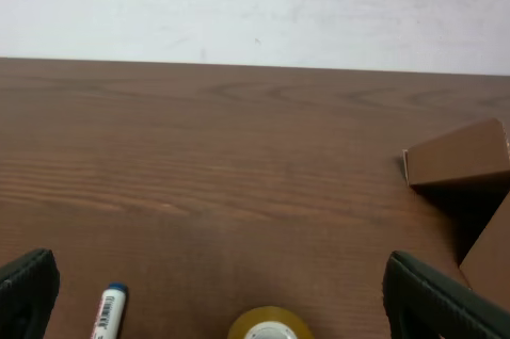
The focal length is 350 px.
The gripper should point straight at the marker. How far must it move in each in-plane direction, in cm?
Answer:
I'd say 6.7 cm left and 11.9 cm down.
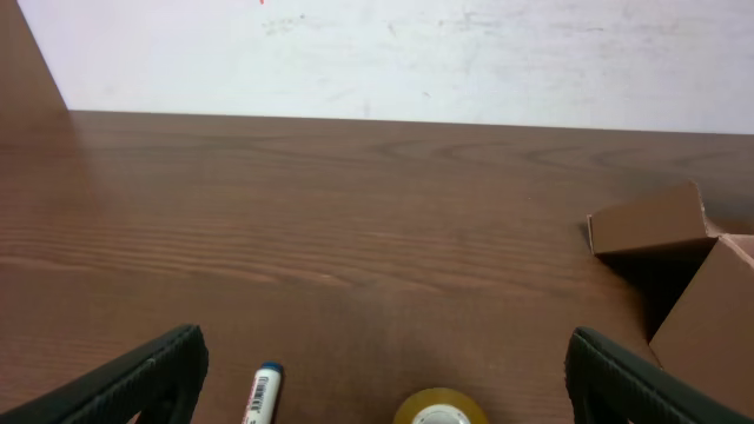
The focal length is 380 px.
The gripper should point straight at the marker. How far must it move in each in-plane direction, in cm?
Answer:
I'd say 7.0 cm left and 11.9 cm down.
